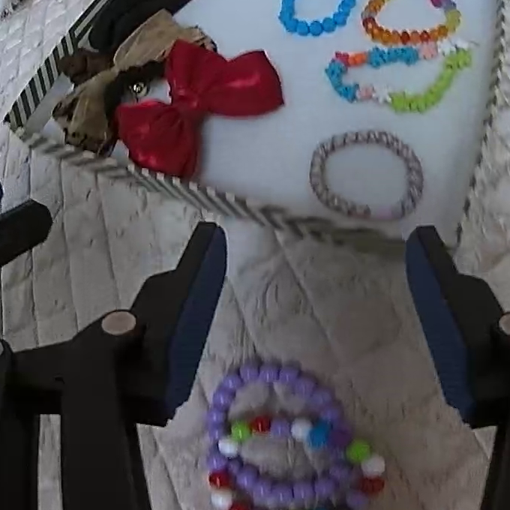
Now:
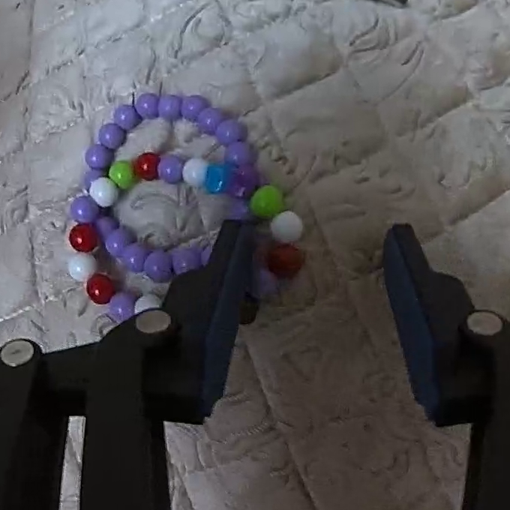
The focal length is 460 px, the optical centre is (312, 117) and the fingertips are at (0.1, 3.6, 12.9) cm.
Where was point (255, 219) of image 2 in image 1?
[350, 463]
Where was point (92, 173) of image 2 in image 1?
[215, 428]
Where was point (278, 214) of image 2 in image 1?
[367, 458]
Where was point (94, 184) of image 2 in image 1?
[221, 440]
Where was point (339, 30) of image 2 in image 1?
[397, 295]
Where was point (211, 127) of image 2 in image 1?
[307, 394]
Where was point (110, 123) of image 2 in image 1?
[221, 387]
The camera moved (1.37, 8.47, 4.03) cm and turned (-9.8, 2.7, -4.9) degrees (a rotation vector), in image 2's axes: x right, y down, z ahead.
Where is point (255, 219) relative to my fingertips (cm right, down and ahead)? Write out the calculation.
Match in image 1: (350, 463)
Lens distortion: too large to triangulate
Depth by eye ≈ 13.1 cm
Right of the camera = (x - centre x) * depth / focal length = (255 - 312) * 13.1 / 460 = -1.6 cm
Down from the camera = (y - centre y) * depth / focal length = (219 - 117) * 13.1 / 460 = 2.9 cm
From the fingertips = (right, down, depth) - fingertips = (-1.6, 2.9, 13.1) - (0.1, 3.6, 12.9) = (-1.7, -0.7, 0.2) cm
Between the fingers? yes
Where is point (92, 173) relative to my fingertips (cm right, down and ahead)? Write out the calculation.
Match in image 1: (215, 428)
Lens distortion: too large to triangulate
Depth by eye ≈ 14.7 cm
Right of the camera ≈ -7.7 cm
Down from the camera ≈ 2.0 cm
From the fingertips = (right, down, depth) - fingertips = (-7.7, 2.0, 14.7) - (0.1, 3.6, 12.9) = (-7.8, -1.6, 1.8) cm
Between the fingers? no
